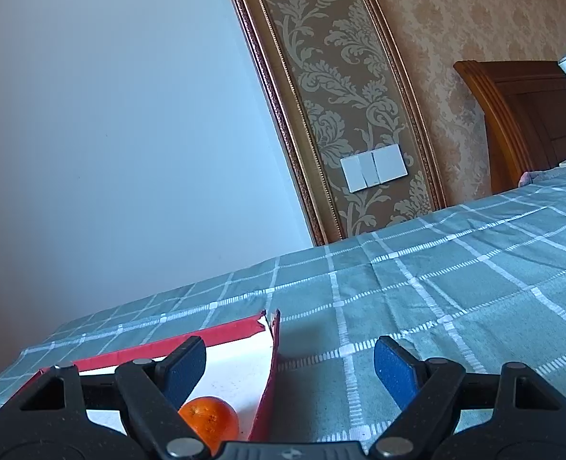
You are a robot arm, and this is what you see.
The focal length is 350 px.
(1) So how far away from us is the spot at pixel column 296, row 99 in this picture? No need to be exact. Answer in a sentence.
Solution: The spot at pixel column 296, row 99 lies at roughly 814 mm from the camera.
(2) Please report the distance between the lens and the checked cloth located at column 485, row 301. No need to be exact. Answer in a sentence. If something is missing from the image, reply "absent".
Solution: The checked cloth located at column 485, row 301 has a depth from the camera of 270 mm.
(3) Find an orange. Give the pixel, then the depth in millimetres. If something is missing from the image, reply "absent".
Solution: column 211, row 421, 190 mm
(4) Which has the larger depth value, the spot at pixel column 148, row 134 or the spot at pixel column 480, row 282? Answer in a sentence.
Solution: Of the spot at pixel column 148, row 134 and the spot at pixel column 480, row 282, the one farther from the camera is the spot at pixel column 148, row 134.
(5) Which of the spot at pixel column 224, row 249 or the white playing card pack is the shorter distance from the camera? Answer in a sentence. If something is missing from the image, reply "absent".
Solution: absent
